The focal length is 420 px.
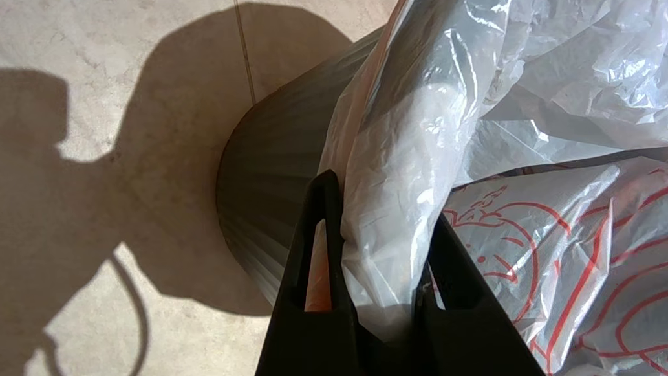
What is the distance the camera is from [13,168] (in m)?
0.295

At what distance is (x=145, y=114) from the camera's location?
0.337 m

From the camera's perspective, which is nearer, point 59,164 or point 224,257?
point 59,164

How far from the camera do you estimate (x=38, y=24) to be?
0.975ft

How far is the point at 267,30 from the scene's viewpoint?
1.255 ft

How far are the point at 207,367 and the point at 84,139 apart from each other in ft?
0.728

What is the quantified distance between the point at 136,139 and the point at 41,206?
0.083 m

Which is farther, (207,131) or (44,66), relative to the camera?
(207,131)

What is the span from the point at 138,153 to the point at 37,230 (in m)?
0.091

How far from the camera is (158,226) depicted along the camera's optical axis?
348mm

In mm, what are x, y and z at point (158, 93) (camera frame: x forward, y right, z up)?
(341, -142, 76)

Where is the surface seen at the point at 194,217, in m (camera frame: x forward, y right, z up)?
(0.363, -0.121, -0.026)

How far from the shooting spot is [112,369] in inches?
13.27

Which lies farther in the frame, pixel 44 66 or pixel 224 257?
pixel 224 257

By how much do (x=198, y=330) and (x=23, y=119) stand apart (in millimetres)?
216

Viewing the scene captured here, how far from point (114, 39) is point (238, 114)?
0.110 meters

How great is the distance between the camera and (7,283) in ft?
0.977

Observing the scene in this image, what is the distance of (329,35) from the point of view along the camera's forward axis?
41.5 centimetres

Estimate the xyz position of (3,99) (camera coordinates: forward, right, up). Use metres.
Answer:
(0.290, -0.230, 0.062)

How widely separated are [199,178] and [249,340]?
0.528ft

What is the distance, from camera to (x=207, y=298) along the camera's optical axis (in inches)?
14.71
